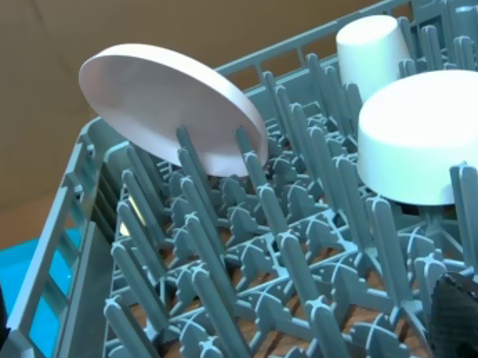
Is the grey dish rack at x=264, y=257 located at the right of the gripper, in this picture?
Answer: yes
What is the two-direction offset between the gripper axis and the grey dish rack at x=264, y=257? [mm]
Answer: right 36 millimeters, then down 156 millimeters
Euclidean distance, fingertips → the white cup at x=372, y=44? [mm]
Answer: 354 millimeters
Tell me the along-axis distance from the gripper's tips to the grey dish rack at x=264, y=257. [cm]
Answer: 19.6 centimeters
